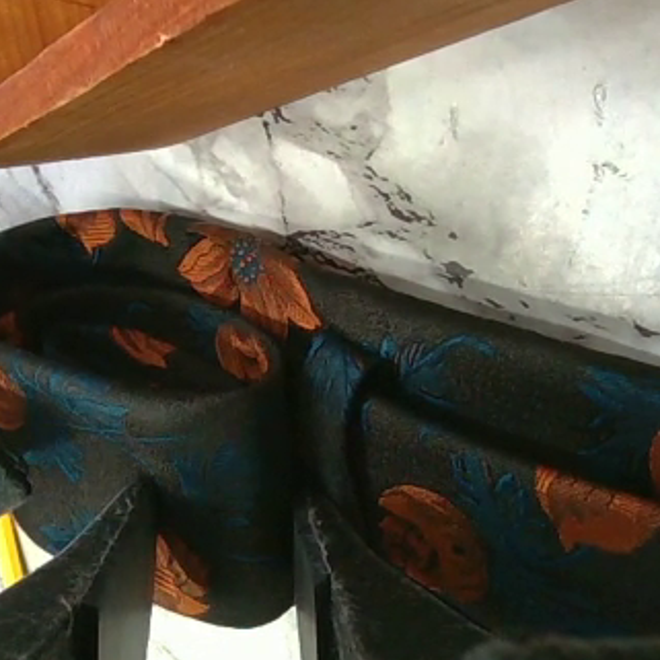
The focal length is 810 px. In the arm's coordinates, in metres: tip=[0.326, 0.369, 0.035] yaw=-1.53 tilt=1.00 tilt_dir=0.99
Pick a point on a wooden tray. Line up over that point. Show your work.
Wooden tray: at (21, 25)
Where the gripper would land: (309, 473)
Offset right in the picture ≈ -0.039 m
Offset up in the picture ≈ 0.083 m
Picture right, in the arm's axes = (cos(yaw), sin(yaw)) = (cos(-1.53), sin(-1.53)) = (0.041, -0.999)
Picture up, in the arm's axes = (-sin(yaw), cos(yaw)) = (0.999, 0.041)
Move = offset right × picture right + offset up × picture up = -0.039 × (0.041, -0.999) + 0.083 × (0.999, 0.041) = (0.081, 0.042) m
Goal = tip + move = (0.326, 0.369) + (0.081, 0.042) = (0.407, 0.411) m
Length of the move = √(0.081² + 0.042²) = 0.091 m
Already lined up (within 0.02 m)? 0.091 ≥ 0.02, so no
